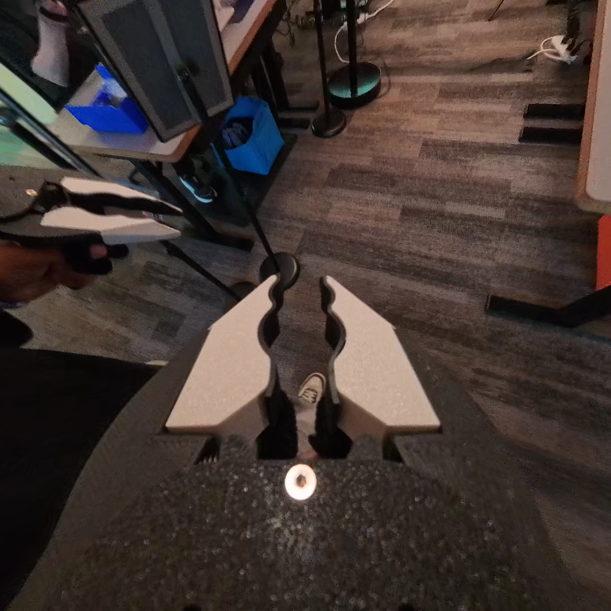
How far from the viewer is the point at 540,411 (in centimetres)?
101.5

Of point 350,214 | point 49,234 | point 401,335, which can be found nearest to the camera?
point 401,335

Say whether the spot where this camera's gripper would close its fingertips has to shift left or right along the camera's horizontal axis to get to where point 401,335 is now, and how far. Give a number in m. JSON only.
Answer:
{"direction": "right", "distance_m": 0.036}

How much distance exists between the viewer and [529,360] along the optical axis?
1.080 m

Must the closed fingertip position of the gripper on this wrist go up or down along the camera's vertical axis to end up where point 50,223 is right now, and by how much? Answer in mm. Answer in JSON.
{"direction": "up", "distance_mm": 52}

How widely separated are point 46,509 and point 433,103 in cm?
231.7

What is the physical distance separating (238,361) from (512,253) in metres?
1.571

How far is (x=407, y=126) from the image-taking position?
1.654 m

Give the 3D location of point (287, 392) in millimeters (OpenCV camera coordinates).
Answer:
(-88, 424, 1255)

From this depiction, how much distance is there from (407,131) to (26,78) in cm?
208.3

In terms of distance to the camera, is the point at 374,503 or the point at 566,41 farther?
the point at 566,41

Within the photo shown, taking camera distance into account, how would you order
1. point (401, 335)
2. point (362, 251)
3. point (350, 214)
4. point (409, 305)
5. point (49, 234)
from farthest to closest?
point (350, 214) > point (362, 251) > point (409, 305) > point (49, 234) > point (401, 335)

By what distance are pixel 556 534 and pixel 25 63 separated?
2.940 m

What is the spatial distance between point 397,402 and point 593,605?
149.7 cm

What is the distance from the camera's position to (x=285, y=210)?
5.394 feet

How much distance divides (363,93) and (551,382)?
197.3 cm

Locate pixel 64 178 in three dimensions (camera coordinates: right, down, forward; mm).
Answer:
(-230, -121, 245)

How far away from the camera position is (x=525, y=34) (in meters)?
1.689

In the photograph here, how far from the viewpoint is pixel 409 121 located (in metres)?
1.664

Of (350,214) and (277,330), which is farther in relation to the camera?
(350,214)

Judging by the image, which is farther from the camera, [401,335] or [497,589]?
[401,335]

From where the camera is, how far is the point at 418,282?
129.8 cm

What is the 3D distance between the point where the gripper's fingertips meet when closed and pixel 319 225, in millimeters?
1477

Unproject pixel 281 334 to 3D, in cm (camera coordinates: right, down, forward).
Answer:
(-12.8, 15.3, 136.6)

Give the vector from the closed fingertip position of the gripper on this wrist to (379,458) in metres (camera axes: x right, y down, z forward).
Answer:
(0.017, 0.049, -0.095)

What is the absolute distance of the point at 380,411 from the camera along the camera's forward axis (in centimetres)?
6.7

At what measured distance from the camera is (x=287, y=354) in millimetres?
1320
